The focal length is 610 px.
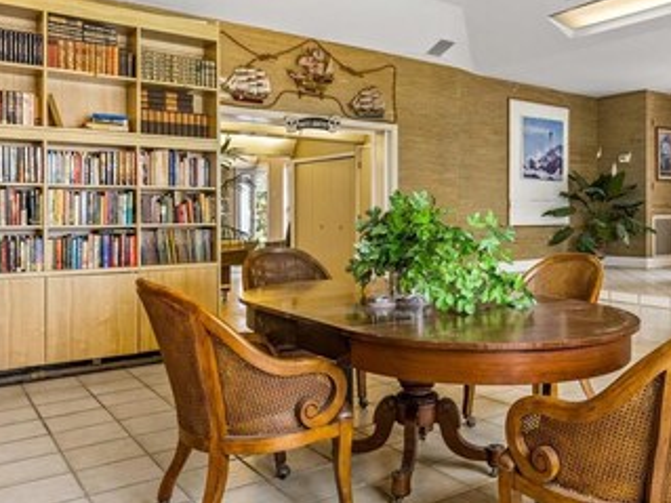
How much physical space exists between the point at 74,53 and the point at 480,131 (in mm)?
4562

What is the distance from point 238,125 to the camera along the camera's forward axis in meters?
6.56

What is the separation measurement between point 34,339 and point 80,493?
2175mm

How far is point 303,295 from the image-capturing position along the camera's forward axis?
3.20m

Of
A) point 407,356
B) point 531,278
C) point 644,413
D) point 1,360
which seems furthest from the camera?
point 1,360

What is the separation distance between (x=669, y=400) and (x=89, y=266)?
4.41 m

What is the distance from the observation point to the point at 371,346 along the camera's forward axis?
2218 millimetres

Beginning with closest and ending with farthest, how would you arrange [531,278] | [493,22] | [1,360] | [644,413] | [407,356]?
[644,413] < [407,356] < [531,278] < [1,360] < [493,22]

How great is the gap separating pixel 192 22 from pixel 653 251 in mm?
6779

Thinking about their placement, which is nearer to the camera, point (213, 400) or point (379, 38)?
point (213, 400)

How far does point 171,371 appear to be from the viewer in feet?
8.13

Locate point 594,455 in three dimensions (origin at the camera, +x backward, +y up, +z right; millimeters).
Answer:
(-1624, -563, 719)

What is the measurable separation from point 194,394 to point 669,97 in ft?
28.3

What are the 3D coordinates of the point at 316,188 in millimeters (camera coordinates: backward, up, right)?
(-8760, 905, -195)

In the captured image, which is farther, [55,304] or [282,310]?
[55,304]

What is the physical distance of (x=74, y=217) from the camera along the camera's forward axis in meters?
4.99

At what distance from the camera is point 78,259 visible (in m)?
4.97

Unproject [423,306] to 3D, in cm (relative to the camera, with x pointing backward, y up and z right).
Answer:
(-267, -23, 40)

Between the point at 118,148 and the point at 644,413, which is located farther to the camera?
the point at 118,148

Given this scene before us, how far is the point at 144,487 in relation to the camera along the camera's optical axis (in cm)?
295

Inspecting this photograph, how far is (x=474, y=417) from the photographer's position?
3.57 m

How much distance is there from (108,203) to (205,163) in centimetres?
80

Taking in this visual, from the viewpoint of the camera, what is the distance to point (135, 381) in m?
4.70
